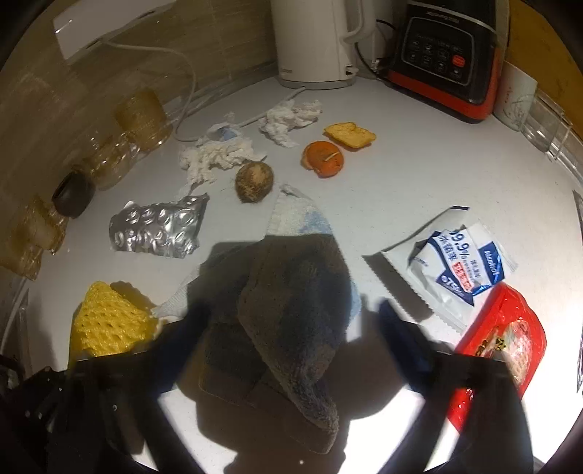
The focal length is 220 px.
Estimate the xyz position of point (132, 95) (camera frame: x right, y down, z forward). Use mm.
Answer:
(-264, -241, 245)

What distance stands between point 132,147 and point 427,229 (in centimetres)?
39.1

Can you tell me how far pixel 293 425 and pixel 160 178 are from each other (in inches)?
11.26

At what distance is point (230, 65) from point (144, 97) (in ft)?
0.645

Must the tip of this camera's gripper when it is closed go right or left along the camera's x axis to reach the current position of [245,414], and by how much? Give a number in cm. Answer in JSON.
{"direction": "left", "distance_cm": 2.9}

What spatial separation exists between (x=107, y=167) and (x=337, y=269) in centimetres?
34.5

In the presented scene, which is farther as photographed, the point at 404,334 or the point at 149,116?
the point at 149,116

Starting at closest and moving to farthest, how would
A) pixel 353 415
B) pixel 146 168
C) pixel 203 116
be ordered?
1. pixel 353 415
2. pixel 146 168
3. pixel 203 116

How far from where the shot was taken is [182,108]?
0.325 metres

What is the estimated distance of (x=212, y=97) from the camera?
1.144 feet

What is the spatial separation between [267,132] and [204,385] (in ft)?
0.819

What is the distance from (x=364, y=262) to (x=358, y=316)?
3.9cm

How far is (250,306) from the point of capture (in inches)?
4.17

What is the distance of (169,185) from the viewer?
0.227m

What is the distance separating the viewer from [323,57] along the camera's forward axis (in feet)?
0.883

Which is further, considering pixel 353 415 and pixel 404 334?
pixel 353 415

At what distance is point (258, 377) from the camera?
11.4 cm

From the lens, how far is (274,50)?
1.206 feet

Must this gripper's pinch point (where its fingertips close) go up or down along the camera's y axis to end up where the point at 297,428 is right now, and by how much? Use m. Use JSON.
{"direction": "down", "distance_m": 0.074}

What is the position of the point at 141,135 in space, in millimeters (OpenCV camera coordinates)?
(-228, -159, 260)

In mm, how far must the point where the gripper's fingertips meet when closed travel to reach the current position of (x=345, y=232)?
68

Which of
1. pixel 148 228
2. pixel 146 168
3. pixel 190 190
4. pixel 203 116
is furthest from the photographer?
pixel 203 116

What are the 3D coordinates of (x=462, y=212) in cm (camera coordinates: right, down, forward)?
(12.9, -2.0, 13.1)

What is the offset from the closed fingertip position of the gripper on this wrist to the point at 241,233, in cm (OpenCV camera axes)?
(-4.0, -4.1, 4.7)

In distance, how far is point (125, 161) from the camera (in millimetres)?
260

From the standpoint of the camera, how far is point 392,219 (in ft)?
0.543

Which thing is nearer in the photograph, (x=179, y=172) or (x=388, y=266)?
(x=388, y=266)
